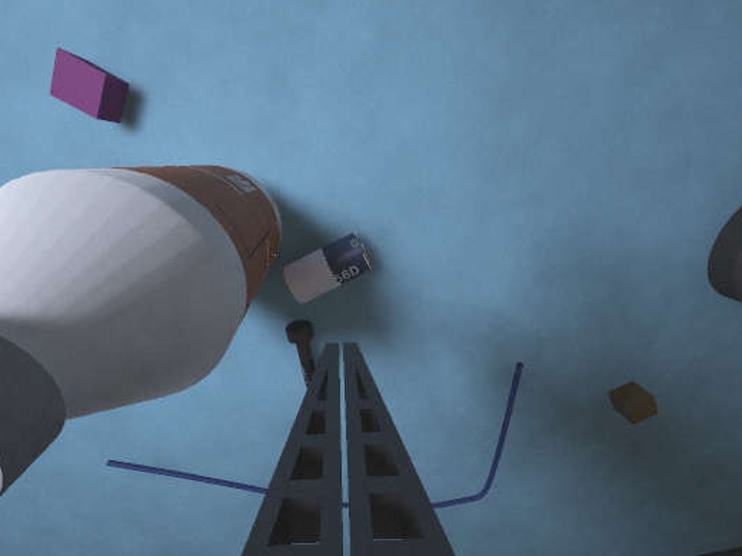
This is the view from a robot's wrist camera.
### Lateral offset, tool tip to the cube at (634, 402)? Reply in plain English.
24.1 cm to the right, roughly.

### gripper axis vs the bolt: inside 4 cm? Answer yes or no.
no

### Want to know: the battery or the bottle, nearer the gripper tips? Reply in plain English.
The bottle.

